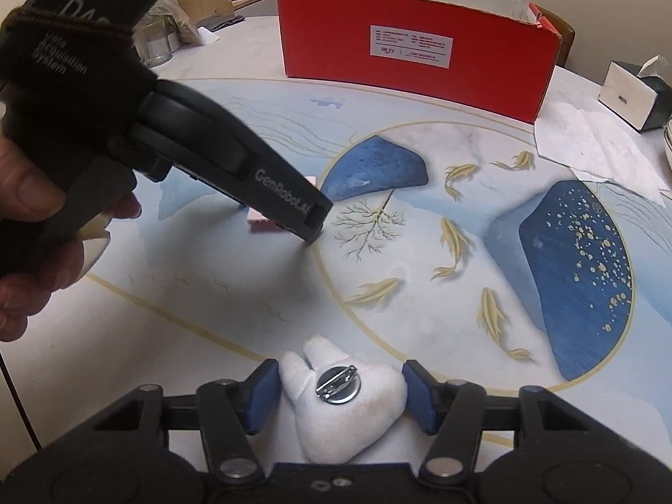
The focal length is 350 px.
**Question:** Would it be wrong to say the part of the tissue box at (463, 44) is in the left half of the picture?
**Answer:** Yes.

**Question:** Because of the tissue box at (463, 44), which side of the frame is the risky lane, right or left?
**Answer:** Right.

